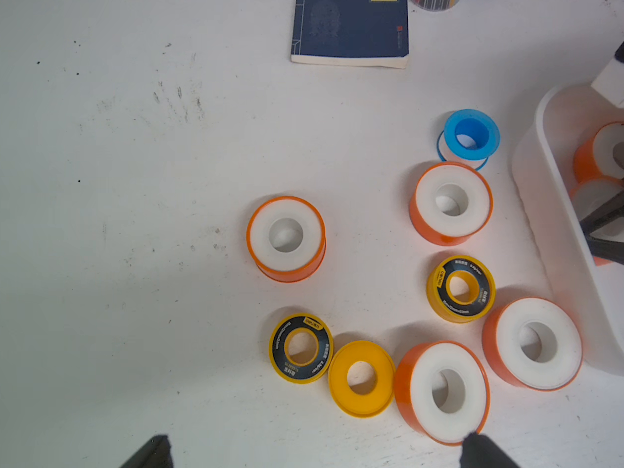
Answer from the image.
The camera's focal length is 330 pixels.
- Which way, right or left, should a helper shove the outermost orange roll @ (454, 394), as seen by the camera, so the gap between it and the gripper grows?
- Right
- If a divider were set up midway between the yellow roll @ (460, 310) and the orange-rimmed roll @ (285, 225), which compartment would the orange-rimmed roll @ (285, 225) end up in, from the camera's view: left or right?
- Left
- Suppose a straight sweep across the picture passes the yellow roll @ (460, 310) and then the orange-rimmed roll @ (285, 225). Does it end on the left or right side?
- Left
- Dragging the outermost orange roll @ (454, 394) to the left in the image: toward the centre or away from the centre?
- Toward the centre
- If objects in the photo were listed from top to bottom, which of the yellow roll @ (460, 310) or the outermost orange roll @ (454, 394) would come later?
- The outermost orange roll
